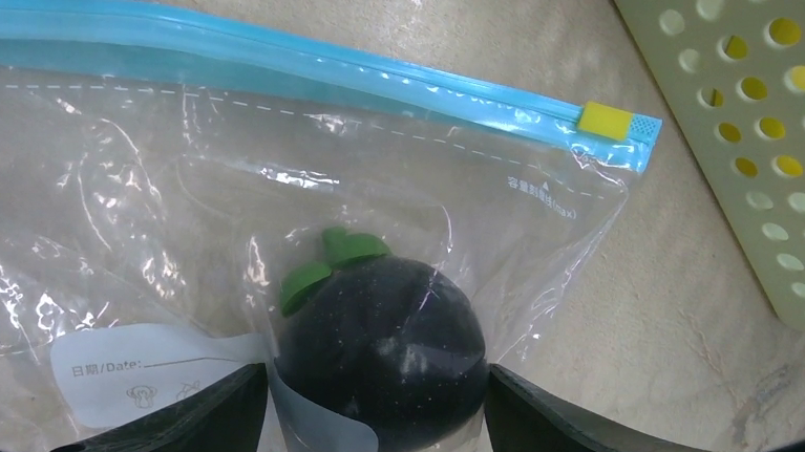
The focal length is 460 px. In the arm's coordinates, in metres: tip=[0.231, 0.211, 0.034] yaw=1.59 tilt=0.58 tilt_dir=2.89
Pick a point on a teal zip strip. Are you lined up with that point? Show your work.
Teal zip strip: at (123, 39)
Where the gripper would land: (373, 369)
Gap right in the image ≈ -0.068 m
Gap up in the image ≈ 0.097 m
Image right, in the arm's axes = (cos(yaw), sin(yaw)) = (cos(1.59), sin(1.59)) = (-0.019, 1.000)
Image up, in the arm's axes = (-sin(yaw), cos(yaw)) = (-1.000, -0.019)
Move = gap right × image right + gap up × image up = -0.068 × (-0.019, 1.000) + 0.097 × (-1.000, -0.019) = (-0.096, -0.070) m
Goal = tip + move = (0.231, 0.211) + (-0.096, -0.070) = (0.135, 0.141) m
Length of the move = √((-0.096)² + (-0.070)²) = 0.119 m
Lined up (within 0.02 m)? 0.119 ≥ 0.02, so no
